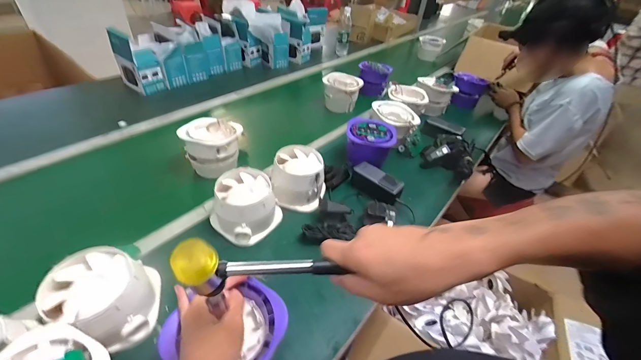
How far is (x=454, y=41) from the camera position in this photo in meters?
2.110

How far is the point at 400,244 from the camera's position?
0.791 feet

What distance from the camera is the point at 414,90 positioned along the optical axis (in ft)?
3.303

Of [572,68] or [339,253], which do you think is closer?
[339,253]

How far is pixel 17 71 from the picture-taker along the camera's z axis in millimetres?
1330

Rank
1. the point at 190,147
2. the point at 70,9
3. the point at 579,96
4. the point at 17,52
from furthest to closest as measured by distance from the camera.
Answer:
1. the point at 70,9
2. the point at 17,52
3. the point at 579,96
4. the point at 190,147

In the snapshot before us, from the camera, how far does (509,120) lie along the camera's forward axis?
112.0 cm

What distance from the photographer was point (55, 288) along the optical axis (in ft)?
1.336

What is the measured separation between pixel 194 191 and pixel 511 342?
3.226 feet

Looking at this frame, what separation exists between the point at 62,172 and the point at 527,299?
138.6 cm

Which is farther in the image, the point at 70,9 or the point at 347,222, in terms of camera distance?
the point at 70,9

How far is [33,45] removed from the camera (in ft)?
4.305

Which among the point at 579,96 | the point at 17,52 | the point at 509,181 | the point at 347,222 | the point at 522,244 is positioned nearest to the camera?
the point at 522,244

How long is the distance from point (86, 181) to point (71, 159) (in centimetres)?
5.8

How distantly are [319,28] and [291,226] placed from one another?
4.395ft

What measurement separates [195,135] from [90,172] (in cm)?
26.1

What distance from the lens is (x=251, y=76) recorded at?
4.237 ft

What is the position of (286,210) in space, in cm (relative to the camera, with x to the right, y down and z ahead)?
(-8.0, 7.3, 66.9)

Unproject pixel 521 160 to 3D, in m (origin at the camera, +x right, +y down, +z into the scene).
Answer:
(0.763, -0.074, 1.076)

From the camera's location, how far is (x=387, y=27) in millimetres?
1736

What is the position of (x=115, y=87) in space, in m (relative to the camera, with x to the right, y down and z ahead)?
(-0.877, -0.396, 1.208)

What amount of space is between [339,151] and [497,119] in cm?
88.6
